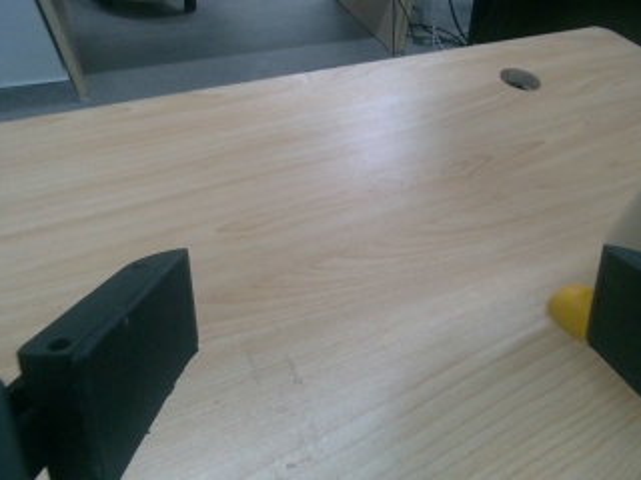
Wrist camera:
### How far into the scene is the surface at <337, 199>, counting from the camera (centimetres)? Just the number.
34.6

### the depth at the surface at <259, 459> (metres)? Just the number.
0.223

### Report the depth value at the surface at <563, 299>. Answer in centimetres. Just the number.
28.2

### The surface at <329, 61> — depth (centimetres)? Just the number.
163.2

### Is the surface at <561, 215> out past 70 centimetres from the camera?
no

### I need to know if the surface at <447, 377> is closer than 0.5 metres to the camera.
yes

